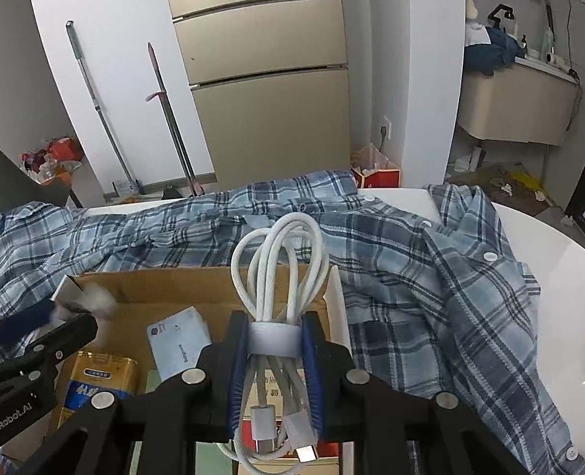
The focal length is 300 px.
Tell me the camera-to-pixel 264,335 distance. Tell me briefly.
Close to 10.6 centimetres.
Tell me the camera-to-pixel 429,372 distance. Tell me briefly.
Close to 17.4 centimetres.
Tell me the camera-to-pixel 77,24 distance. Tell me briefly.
Close to 92.9 centimetres.
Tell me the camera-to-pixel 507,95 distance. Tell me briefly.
Close to 92.3 centimetres.
